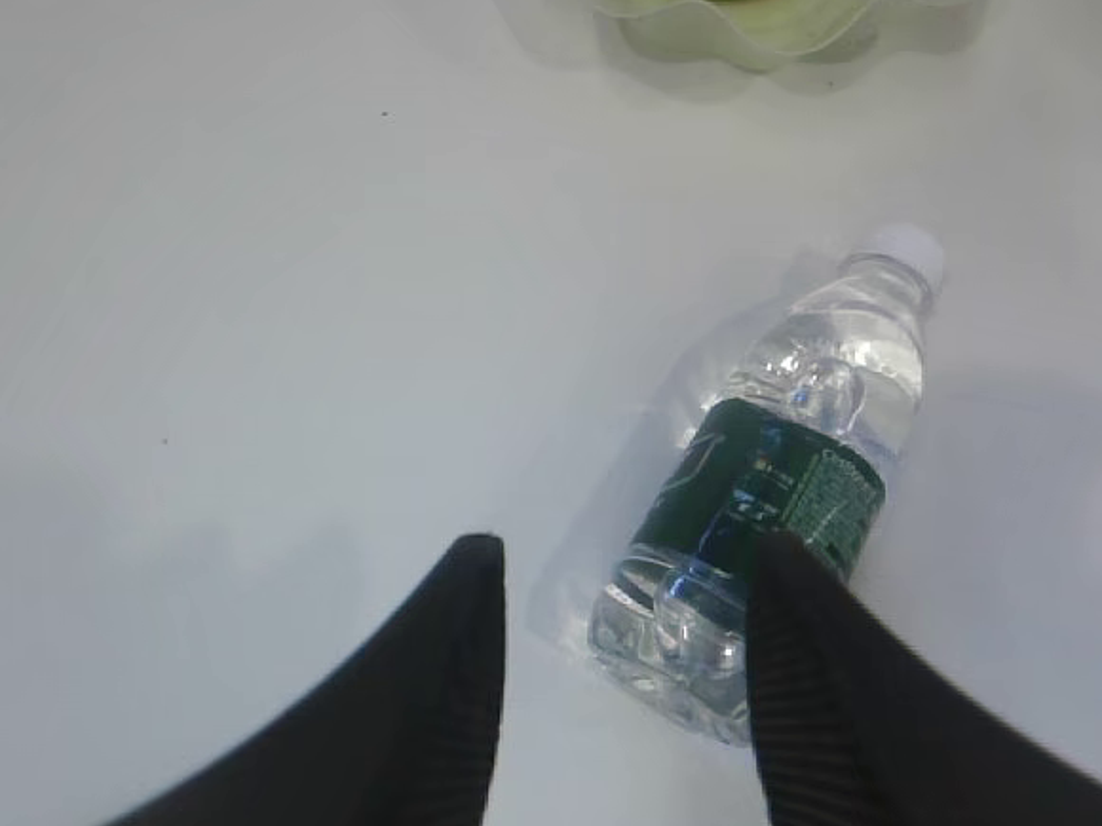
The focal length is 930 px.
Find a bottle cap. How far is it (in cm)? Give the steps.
Location: (909, 244)
Opposite edges: (870, 235), (944, 269)
Apparent size = sqrt((944 - 870)**2 + (269 - 235)**2) = 81 px
Physical size ~ 2.7 cm
Distance = focal length * physical size / apparent size = 930 * 2.7 / 81 = 31.0 cm
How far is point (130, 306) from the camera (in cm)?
35.3
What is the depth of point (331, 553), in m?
0.308
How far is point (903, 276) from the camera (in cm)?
31.6
